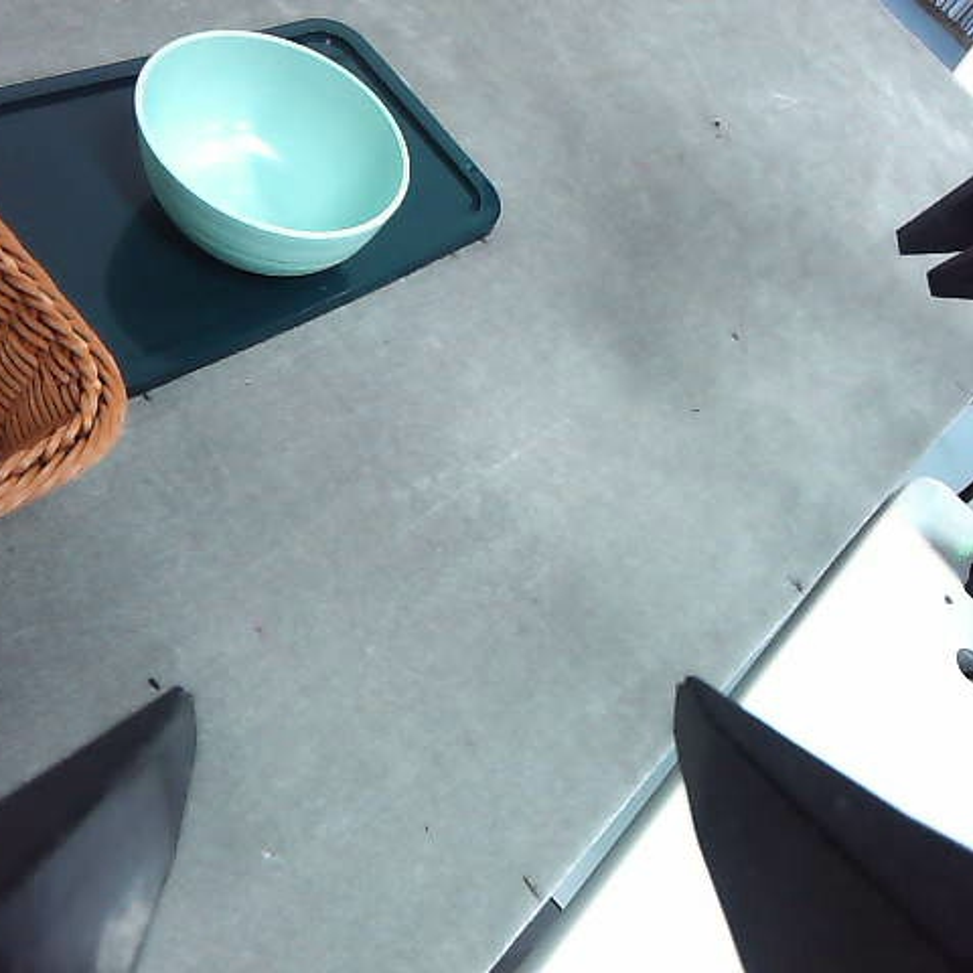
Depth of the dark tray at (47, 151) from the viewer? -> about 42 cm
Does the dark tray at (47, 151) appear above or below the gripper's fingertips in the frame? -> above
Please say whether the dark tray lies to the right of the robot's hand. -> no
